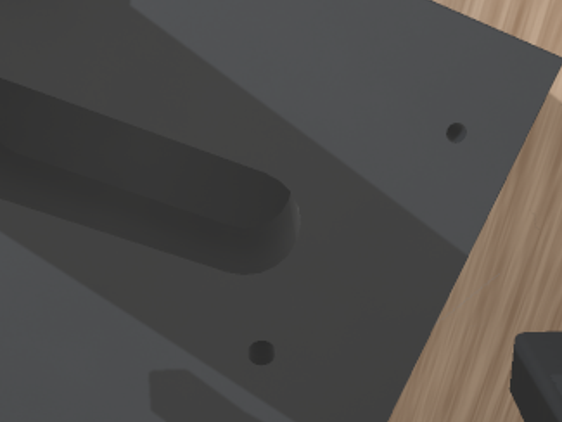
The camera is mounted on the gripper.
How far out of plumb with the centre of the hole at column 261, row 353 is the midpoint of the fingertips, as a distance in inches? 1 in
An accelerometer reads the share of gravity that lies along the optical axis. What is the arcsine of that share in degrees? 72 deg
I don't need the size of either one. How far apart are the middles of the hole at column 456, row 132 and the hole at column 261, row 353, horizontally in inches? 3 in
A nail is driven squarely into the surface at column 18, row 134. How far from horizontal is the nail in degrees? 90 deg
